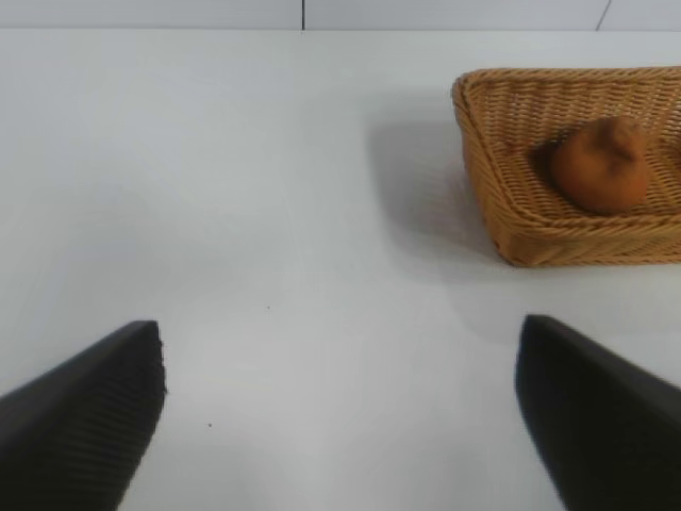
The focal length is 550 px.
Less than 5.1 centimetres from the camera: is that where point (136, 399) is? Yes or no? No
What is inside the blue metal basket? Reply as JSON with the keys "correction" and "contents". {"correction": "The basket is not blue metal; it is brown and woven, like wicker.", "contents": "a rounded orange-brown object"}
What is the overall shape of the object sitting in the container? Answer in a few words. Roughly round, with a small bump
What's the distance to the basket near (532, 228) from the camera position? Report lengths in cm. 37.1
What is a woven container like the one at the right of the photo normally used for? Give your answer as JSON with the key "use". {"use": "holding, storing or serving items such as bread or fruit"}
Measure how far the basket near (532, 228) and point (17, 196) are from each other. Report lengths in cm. 40.8
